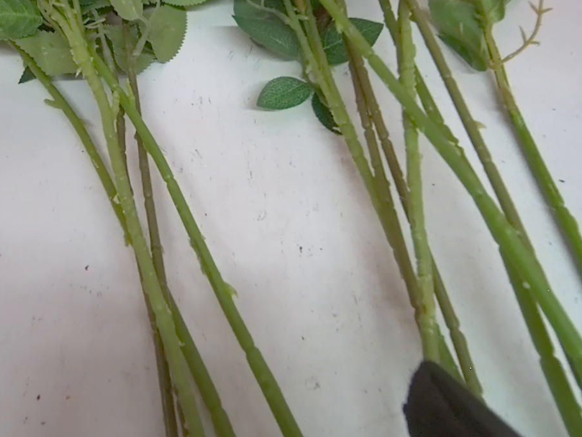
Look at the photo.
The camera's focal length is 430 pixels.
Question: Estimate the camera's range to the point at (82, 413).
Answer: 14.8 centimetres.

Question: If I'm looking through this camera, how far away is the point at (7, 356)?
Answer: 15.1 centimetres.

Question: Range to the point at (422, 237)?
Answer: 17.2 centimetres.

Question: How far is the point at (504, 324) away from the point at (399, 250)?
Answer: 4.1 centimetres.

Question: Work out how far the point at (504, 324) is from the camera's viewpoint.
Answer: 18.6 centimetres.

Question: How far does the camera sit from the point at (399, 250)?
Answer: 18.9 centimetres.

